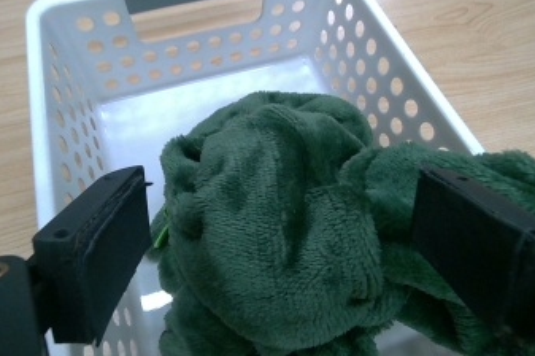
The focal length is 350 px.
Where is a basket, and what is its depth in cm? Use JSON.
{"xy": [126, 88], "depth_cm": 22.6}
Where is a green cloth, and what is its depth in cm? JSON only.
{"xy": [294, 272], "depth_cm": 9.7}
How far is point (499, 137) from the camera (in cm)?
23.6
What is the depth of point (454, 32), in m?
0.281
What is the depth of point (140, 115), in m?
0.227
